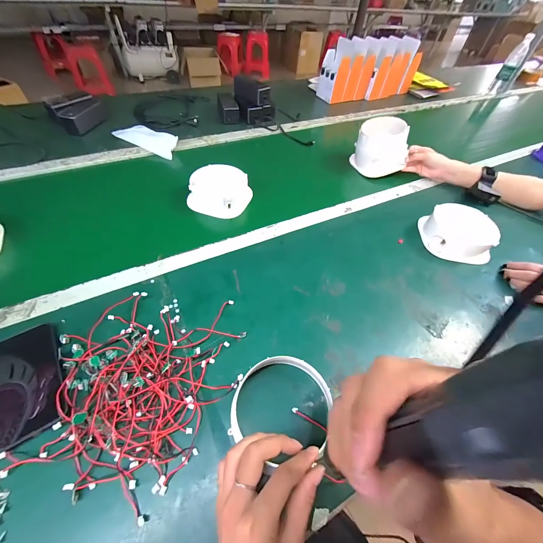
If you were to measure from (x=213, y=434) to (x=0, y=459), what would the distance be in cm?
22.2

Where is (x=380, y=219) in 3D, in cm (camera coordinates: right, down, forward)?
(25.1, -11.9, 57.6)

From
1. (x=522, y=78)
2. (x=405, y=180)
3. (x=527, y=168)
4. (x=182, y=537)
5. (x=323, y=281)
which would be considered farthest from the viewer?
(x=522, y=78)

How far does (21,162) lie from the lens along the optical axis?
23.69 inches

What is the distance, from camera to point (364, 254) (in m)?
0.497

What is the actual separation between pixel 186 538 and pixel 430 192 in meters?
0.812

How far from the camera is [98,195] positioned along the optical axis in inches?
26.56

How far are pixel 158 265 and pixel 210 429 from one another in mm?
283

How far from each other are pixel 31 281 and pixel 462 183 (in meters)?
1.095

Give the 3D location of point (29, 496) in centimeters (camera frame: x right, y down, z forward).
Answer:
(-24.7, 23.0, 25.7)

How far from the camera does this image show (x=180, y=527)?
0.254m

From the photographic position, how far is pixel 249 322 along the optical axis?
0.396 m

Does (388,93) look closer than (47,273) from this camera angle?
No

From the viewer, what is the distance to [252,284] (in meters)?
0.439

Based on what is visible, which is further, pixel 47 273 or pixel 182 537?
pixel 47 273

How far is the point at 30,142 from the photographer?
650 millimetres

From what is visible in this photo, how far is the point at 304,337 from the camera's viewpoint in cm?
38.2

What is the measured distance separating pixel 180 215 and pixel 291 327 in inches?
25.48

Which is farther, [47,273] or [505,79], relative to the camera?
[505,79]

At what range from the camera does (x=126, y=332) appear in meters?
0.363

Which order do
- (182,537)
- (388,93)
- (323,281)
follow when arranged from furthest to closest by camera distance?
(388,93)
(323,281)
(182,537)

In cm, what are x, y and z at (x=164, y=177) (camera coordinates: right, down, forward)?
(-31.7, -27.8, 74.2)

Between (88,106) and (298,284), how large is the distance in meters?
0.758
